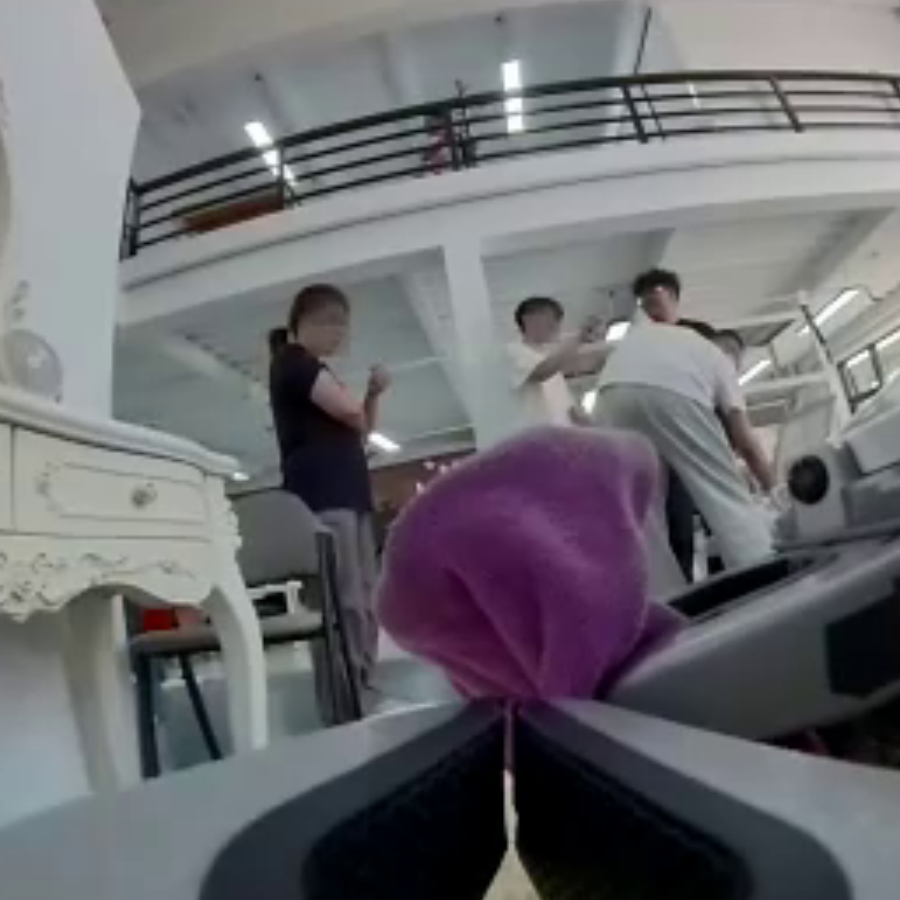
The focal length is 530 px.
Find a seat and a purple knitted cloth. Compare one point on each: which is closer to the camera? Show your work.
Seat: pixel (285, 551), depth: about 139.6 cm
Purple knitted cloth: pixel (520, 558), depth: about 10.4 cm
Comparison: 10.4 < 139.6
Answer: purple knitted cloth
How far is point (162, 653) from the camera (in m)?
1.028
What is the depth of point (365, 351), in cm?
461.5
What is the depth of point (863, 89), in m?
3.409
